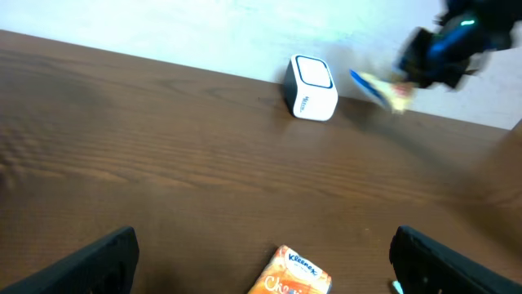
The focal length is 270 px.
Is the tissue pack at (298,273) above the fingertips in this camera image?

No.

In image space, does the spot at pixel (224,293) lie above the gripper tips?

No.

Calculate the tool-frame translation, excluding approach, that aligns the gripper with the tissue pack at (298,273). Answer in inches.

To line the gripper up with the tissue pack at (298,273) in its own frame, it should move 1.2 inches right and 5.0 inches down.

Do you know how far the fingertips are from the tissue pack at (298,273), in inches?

The separation between the fingertips and the tissue pack at (298,273) measures 6.2 inches.

